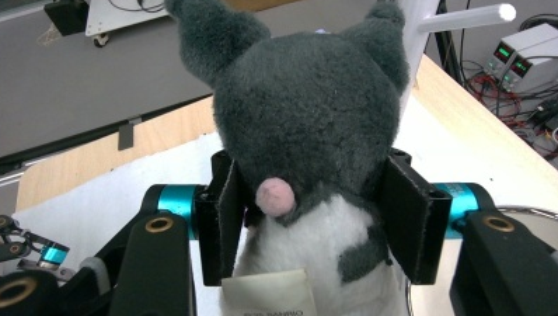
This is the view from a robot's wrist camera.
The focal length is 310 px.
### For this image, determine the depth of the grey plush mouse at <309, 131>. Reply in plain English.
The depth is 8.3 cm.

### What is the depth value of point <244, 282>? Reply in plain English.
About 7.5 cm from the camera.

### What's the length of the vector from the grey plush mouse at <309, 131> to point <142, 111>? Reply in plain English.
That's roughly 140.9 cm.

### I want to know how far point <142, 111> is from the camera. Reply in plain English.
About 133.6 cm from the camera.

